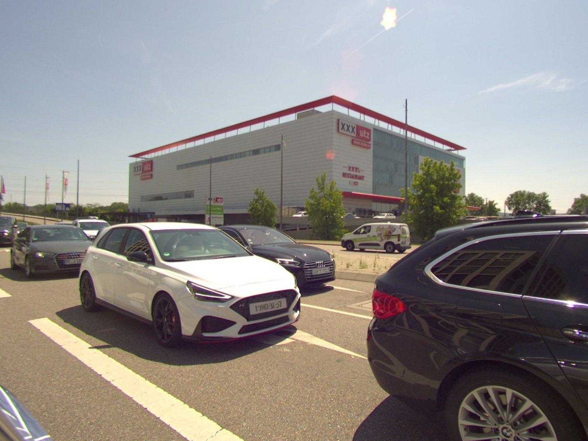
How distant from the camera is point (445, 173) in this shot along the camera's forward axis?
3349 cm

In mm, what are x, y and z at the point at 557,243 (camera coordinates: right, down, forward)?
(1406, 116, 1957)

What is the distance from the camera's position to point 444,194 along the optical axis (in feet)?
109

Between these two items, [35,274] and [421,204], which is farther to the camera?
[421,204]

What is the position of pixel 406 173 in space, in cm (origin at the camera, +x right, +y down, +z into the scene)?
(906, -364, 3012)

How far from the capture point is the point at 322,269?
7.77m

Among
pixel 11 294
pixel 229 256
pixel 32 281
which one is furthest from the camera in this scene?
pixel 32 281

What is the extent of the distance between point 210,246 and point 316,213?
36411mm

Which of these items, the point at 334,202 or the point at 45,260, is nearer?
the point at 45,260

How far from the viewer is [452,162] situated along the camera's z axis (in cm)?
3290

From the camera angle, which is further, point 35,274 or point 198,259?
point 35,274

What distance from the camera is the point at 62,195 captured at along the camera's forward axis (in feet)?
251

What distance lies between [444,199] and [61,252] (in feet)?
95.1

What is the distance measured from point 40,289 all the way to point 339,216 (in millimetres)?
34803

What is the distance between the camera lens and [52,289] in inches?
344

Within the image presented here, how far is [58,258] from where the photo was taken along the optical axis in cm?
1023

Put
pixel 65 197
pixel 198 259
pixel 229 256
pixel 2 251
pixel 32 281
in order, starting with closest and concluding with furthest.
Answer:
pixel 198 259
pixel 229 256
pixel 32 281
pixel 2 251
pixel 65 197

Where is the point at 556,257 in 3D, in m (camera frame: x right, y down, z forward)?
(1.36, 0.19, 1.89)

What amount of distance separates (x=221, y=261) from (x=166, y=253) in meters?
0.71

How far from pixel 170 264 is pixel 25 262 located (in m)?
8.21

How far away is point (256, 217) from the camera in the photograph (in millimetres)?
51299

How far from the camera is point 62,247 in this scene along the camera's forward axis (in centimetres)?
1050

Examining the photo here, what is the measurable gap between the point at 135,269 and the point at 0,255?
18161 mm
